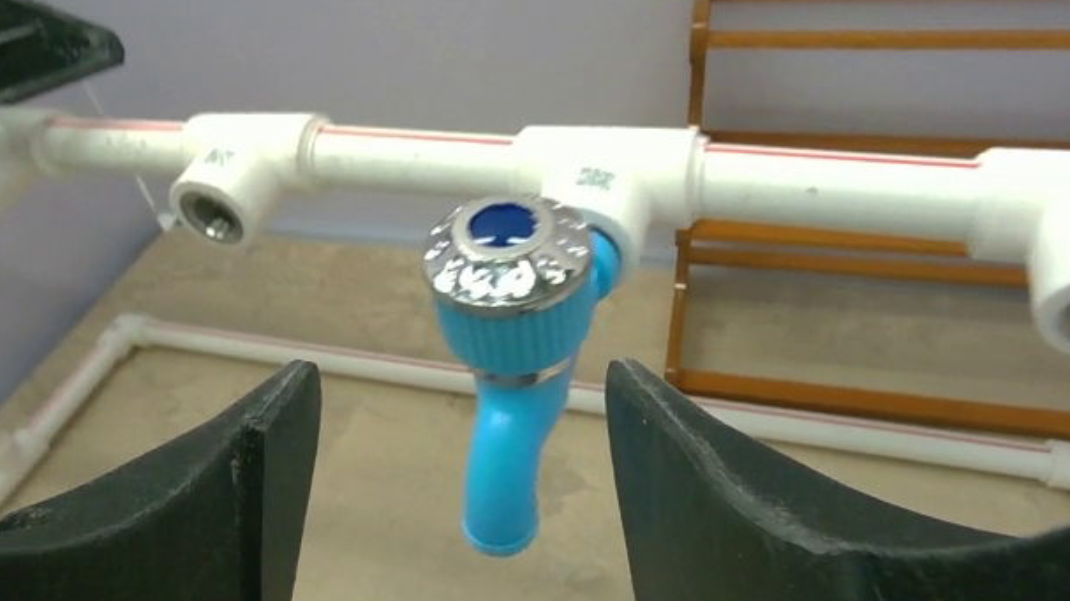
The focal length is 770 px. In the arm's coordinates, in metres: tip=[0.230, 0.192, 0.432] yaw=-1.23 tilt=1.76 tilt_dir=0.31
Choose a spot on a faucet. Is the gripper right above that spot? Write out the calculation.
Faucet: at (506, 341)
Where the gripper would land: (509, 560)
Gap right in the picture ≈ 0.008 m
Gap up in the picture ≈ 0.017 m
Picture right, in the arm's axes = (cos(yaw), sin(yaw)) = (cos(-1.23), sin(-1.23)) = (0.334, -0.942)
Picture up, in the arm's axes = (-sin(yaw), cos(yaw)) = (0.942, 0.334)
Move = gap right × picture right + gap up × picture up = 0.008 × (0.334, -0.942) + 0.017 × (0.942, 0.334) = (0.019, -0.002) m
Target = tip + move = (0.230, 0.192) + (0.019, -0.002) = (0.249, 0.190) m
Distance to move = √(0.019² + (-0.002)²) = 0.019 m
Lined up (within 0.02 m)? 0.019 < 0.02, so yes
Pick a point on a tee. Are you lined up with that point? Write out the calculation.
Tee: at (617, 175)
Where the gripper would land: (509, 560)
Gap right in the picture ≈ 0.045 m
Gap up in the picture ≈ 0.106 m
Picture right, in the arm's axes = (cos(yaw), sin(yaw)) = (cos(-1.23), sin(-1.23)) = (0.334, -0.942)
Picture up, in the arm's axes = (-sin(yaw), cos(yaw)) = (0.942, 0.334)
Move = gap right × picture right + gap up × picture up = 0.045 × (0.334, -0.942) + 0.106 × (0.942, 0.334) = (0.115, -0.007) m
Target = tip + move = (0.230, 0.192) + (0.115, -0.007) = (0.345, 0.185) m
Distance to move = √(0.115² + (-0.007)²) = 0.115 m
Lined up (within 0.02 m)? 0.115 ≥ 0.02, so no
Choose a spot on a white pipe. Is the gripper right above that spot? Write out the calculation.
White pipe: at (415, 143)
Where the gripper would land: (509, 560)
Gap right in the picture ≈ -0.024 m
Gap up in the picture ≈ 0.153 m
Picture right, in the arm's axes = (cos(yaw), sin(yaw)) = (cos(-1.23), sin(-1.23)) = (0.334, -0.942)
Picture up, in the arm's axes = (-sin(yaw), cos(yaw)) = (0.942, 0.334)
Move = gap right × picture right + gap up × picture up = -0.024 × (0.334, -0.942) + 0.153 × (0.942, 0.334) = (0.136, 0.074) m
Target = tip + move = (0.230, 0.192) + (0.136, 0.074) = (0.366, 0.266) m
Distance to move = √(0.136² + 0.074²) = 0.155 m
Lined up (within 0.02 m)? 0.155 ≥ 0.02, so no
